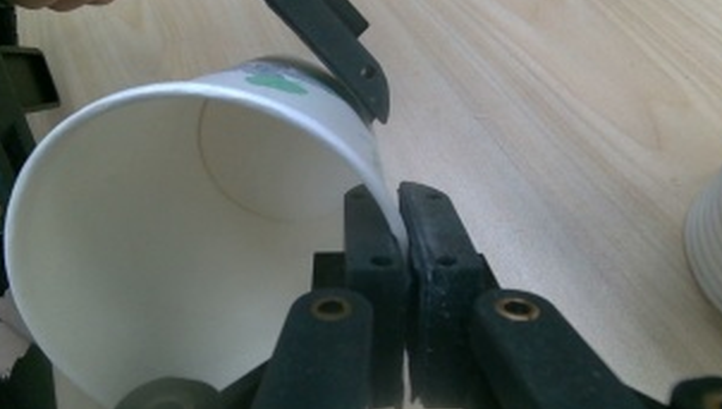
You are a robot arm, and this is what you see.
Input: How much distance separates the camera from point (687,147)? (in centimeters) Leave out the unit.
Output: 19
Input: Range to the cup wall seen at (199,254)? (in centimeters) Leave out the unit.
Output: 14
Input: Which of these is closer to the viewer: point (230,264) or point (615,209)?
Output: point (230,264)
Input: Which of point (130,309) and point (574,307) is at the greater distance from the camera?
Output: point (574,307)
